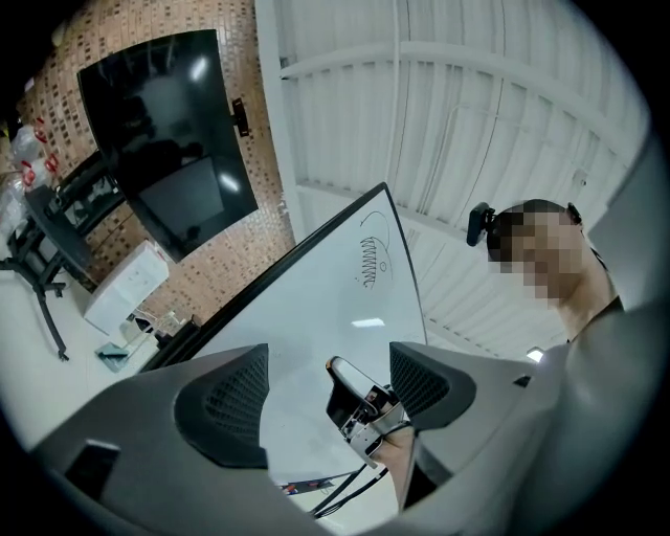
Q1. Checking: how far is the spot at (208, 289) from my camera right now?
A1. 64.5 in

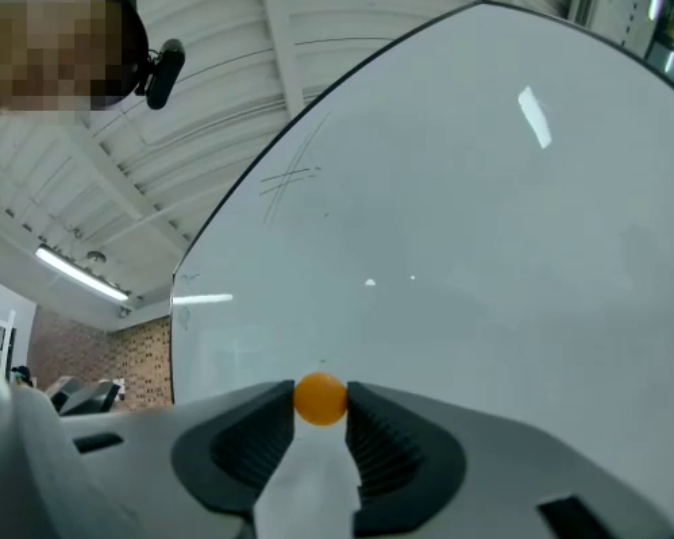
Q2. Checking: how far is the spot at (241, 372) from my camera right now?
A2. 10.8 in

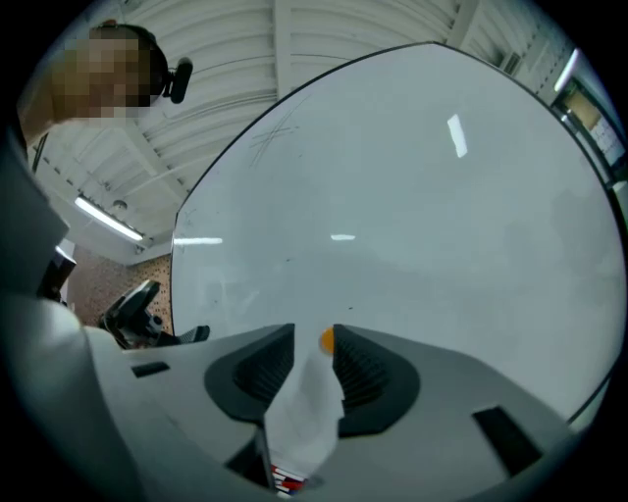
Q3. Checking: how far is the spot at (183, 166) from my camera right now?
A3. 43.5 in

